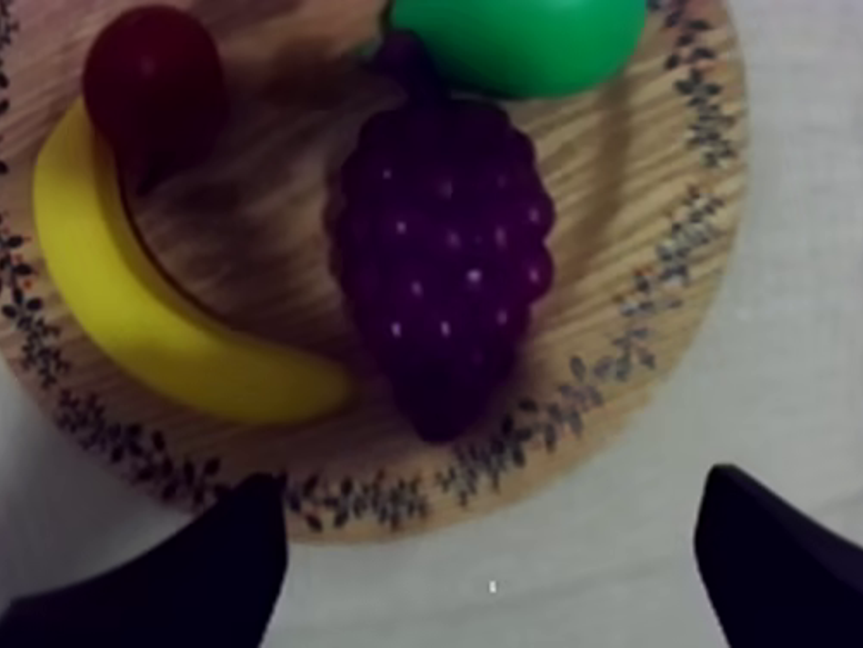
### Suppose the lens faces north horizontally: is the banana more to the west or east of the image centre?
west

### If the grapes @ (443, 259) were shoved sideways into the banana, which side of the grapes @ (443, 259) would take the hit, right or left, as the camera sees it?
left

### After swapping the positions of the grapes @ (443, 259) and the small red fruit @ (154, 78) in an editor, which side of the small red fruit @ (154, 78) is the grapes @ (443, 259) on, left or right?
left

